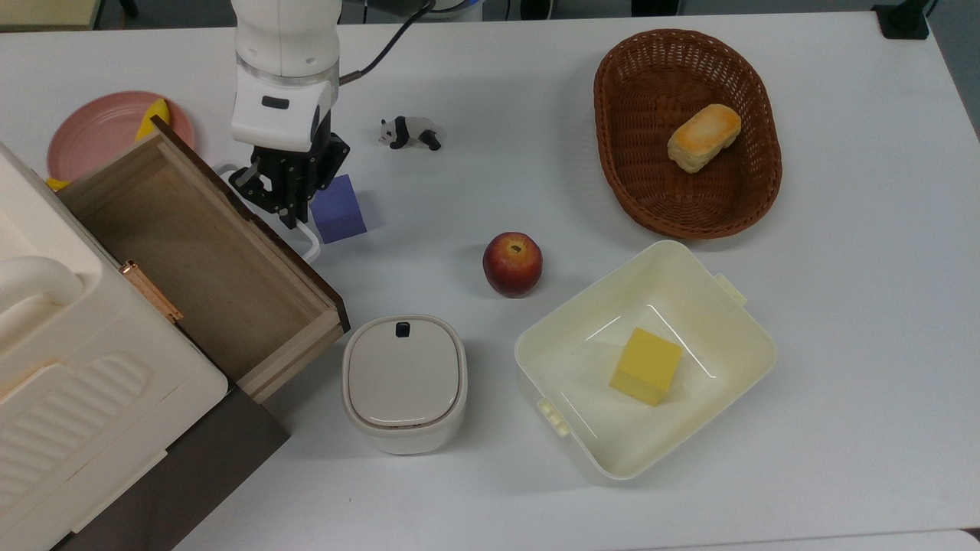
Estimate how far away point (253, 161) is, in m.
0.67
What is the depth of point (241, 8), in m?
0.53
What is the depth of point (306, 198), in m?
0.74
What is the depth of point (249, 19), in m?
0.53
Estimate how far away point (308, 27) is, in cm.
53.4
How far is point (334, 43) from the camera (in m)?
0.58
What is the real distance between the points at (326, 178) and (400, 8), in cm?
20.6
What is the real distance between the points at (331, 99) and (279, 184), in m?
0.14
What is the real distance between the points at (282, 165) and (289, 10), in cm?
19.1
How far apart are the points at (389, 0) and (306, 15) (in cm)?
10.3
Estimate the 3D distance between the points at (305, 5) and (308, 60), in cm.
5.2
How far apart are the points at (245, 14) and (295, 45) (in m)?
0.04
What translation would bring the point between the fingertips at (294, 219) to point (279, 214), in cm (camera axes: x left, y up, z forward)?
0.9, 0.3, -2.5
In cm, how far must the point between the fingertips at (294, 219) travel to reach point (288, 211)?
3.0
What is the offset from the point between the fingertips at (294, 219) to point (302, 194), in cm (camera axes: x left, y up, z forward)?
-1.7, 2.4, -3.2
